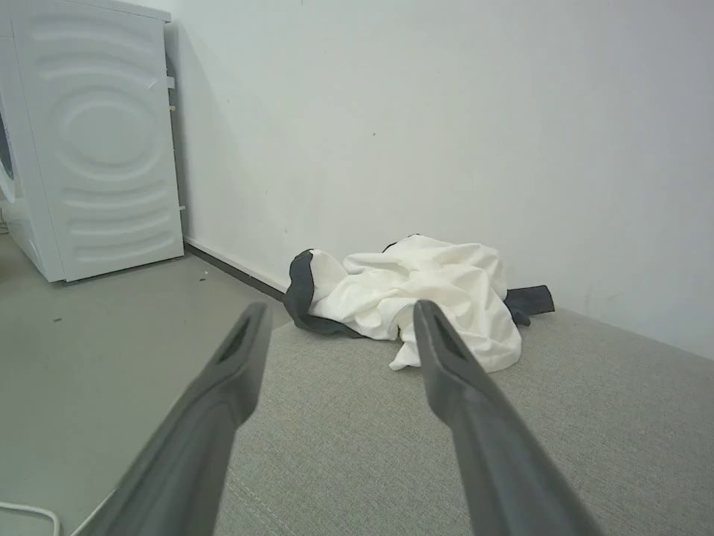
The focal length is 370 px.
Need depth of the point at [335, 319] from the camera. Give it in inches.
16.8 inches
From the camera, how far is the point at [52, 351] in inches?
39.0 inches
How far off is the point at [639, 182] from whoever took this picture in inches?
22.0 inches
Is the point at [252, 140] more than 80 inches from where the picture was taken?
no
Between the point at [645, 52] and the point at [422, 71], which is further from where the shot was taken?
the point at [422, 71]
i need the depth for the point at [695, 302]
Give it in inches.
22.0 inches
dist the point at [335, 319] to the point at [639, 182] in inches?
20.5 inches
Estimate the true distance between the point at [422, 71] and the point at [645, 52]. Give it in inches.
14.7 inches
